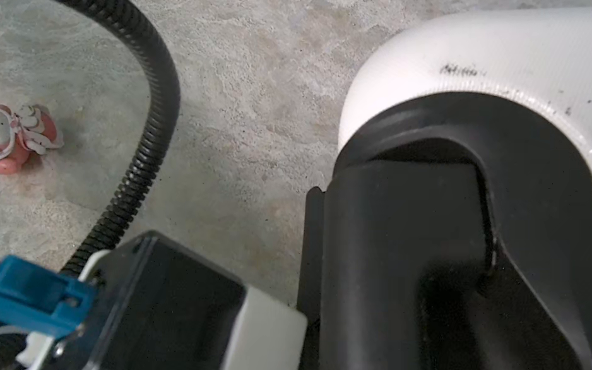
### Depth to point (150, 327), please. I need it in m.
~0.090 m

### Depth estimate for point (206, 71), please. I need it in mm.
~429 mm

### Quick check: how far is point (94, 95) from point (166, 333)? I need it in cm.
~39.5 cm

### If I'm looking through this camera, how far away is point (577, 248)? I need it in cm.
~8.0 cm

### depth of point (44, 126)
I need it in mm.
~404 mm

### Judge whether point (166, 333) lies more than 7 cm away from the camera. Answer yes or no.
Yes

